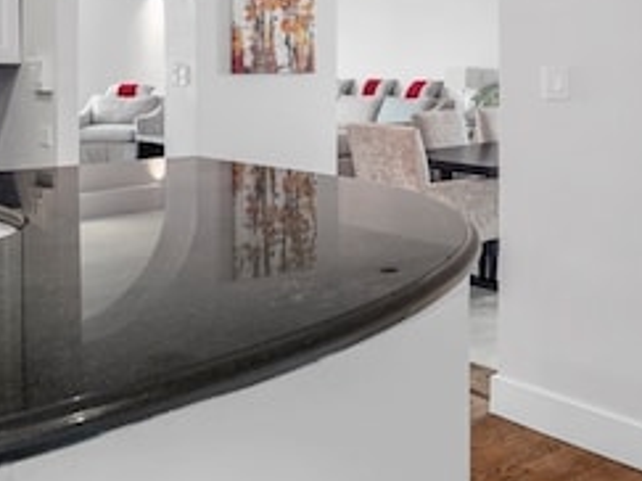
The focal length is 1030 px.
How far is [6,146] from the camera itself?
4004 millimetres

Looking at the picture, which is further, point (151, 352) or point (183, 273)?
point (183, 273)

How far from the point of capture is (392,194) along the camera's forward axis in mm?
2029

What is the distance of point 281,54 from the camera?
237 inches

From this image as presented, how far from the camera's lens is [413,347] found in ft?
4.36

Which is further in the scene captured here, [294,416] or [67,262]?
[67,262]

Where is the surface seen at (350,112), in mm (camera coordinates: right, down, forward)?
(309, -1309, 10495)

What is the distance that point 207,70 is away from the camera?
580 cm

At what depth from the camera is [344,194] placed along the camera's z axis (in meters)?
2.04

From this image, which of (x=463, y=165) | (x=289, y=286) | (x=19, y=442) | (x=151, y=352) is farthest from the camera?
(x=463, y=165)

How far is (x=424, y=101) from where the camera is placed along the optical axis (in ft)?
32.1

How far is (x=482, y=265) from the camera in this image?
19.3ft

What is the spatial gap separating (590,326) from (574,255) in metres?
0.24

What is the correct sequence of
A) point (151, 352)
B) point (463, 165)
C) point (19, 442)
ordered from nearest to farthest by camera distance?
point (19, 442), point (151, 352), point (463, 165)

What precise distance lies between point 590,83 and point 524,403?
1.14 m

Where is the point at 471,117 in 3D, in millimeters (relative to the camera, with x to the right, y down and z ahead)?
(1147, -932, 7707)

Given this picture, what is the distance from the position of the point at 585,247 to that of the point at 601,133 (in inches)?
15.0

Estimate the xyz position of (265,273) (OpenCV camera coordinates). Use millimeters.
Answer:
(-64, 39, 1302)

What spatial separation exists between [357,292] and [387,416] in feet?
0.61

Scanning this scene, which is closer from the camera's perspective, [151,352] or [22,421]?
[22,421]

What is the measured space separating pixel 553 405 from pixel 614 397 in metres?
0.27

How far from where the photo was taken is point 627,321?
3.16 meters

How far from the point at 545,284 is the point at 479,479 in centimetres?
71
